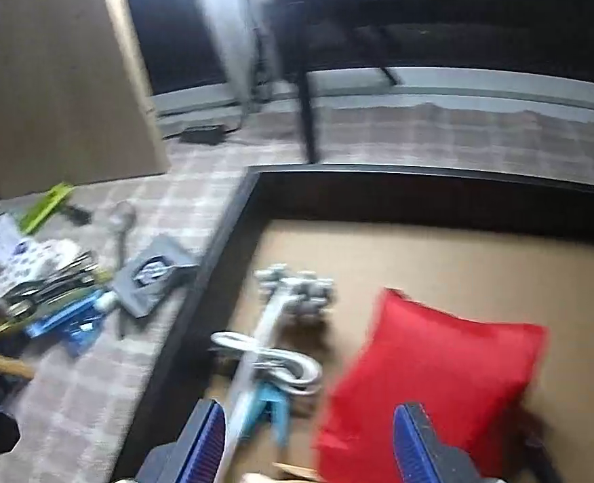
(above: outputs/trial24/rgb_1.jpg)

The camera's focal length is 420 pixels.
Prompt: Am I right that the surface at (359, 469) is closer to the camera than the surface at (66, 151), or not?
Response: Yes.

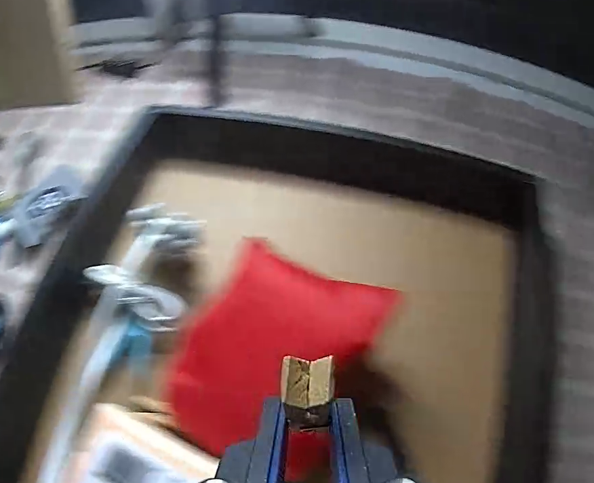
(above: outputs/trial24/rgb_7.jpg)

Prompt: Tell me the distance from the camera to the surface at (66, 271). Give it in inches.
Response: 9.6

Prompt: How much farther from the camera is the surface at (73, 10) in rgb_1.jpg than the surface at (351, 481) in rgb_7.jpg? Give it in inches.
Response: 10.6

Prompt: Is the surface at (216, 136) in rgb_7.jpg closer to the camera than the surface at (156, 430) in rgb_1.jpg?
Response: No.

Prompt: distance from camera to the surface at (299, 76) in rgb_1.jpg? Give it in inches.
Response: 14.2

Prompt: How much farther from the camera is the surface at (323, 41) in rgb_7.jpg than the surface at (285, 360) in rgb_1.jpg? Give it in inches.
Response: 7.5

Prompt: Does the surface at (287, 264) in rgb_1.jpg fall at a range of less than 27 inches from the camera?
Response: Yes.

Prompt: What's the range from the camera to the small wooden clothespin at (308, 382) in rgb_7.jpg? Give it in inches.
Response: 4.5

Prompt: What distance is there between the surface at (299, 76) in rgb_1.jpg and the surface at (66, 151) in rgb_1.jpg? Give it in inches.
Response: 12.1

